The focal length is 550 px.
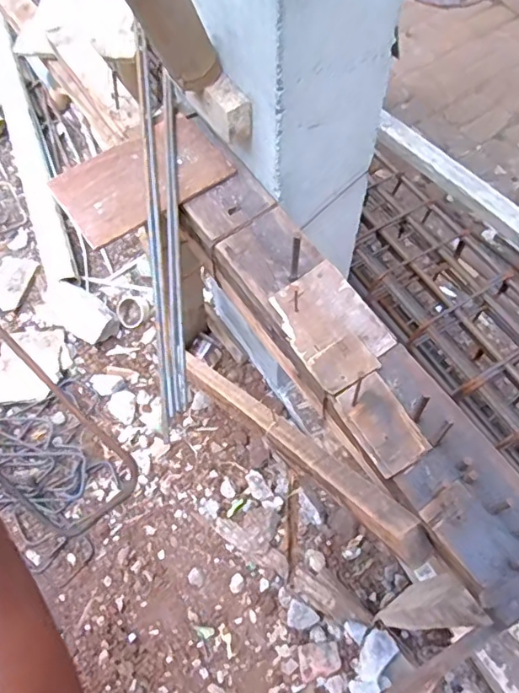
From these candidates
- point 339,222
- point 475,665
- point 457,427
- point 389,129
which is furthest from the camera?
point 389,129

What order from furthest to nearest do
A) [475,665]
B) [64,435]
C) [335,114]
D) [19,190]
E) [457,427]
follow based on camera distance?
[19,190], [64,435], [475,665], [335,114], [457,427]

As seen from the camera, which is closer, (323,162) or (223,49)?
(223,49)

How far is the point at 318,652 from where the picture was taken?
1153mm

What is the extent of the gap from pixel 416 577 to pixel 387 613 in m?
0.105

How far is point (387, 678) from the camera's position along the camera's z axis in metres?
1.128

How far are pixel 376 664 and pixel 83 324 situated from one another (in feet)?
3.543

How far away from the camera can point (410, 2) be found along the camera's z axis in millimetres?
2083

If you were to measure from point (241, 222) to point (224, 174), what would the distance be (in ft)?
0.272

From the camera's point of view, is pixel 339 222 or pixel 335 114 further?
pixel 339 222

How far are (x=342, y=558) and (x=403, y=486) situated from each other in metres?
0.711

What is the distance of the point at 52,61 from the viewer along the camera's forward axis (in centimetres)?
100.8

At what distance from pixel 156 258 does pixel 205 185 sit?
145mm

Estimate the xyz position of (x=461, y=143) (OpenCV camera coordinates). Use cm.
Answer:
(68.8, -69.1, 189.3)

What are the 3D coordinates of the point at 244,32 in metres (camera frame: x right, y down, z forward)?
(-0.017, -0.360, 0.636)

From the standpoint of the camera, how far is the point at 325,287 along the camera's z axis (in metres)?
0.728

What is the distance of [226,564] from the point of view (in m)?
1.252

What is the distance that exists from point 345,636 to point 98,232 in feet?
3.119

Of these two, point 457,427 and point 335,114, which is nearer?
point 457,427

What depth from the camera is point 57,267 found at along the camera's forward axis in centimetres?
157.1

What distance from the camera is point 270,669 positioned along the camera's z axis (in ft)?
3.763

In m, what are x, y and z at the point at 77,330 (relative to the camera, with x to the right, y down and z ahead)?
(-0.496, -0.045, 1.516)

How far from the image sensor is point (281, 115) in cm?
67.9
